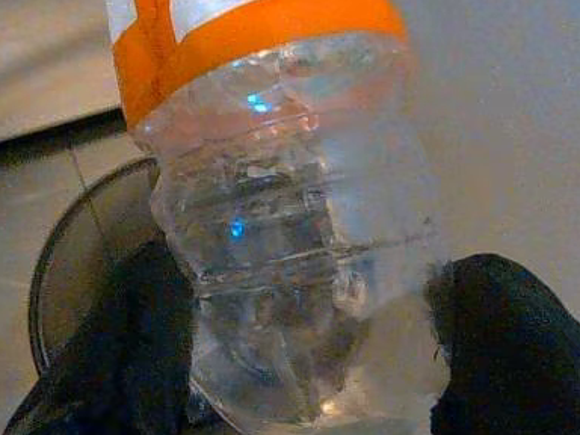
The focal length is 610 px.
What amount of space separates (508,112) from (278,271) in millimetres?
225

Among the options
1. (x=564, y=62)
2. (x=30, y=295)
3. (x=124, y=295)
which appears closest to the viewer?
(x=124, y=295)

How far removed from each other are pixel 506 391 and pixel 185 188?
0.05 meters

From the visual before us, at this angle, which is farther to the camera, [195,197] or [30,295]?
[30,295]

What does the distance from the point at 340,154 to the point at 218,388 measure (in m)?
0.04

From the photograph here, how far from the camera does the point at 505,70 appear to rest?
27.4 centimetres

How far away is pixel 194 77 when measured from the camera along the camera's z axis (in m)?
0.08

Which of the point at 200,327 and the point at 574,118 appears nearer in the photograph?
the point at 200,327

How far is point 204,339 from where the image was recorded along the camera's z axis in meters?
0.09

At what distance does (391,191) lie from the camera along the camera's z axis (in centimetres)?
9.1

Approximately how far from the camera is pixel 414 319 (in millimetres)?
90

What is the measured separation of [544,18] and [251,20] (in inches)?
7.85

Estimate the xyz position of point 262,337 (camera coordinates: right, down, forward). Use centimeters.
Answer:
(-0.4, 1.8, 9.0)

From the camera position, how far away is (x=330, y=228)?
8.7 cm

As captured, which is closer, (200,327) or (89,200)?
(200,327)

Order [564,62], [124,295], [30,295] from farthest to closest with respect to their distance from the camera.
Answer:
1. [30,295]
2. [564,62]
3. [124,295]

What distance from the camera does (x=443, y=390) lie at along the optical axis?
90mm

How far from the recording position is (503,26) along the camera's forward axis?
266 millimetres

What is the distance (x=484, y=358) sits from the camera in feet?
0.26

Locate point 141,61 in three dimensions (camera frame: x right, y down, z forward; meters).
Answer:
(-0.022, -0.023, 0.090)

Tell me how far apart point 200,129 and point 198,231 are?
0.01m

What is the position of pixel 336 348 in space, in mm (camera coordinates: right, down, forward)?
(7, 19, 89)
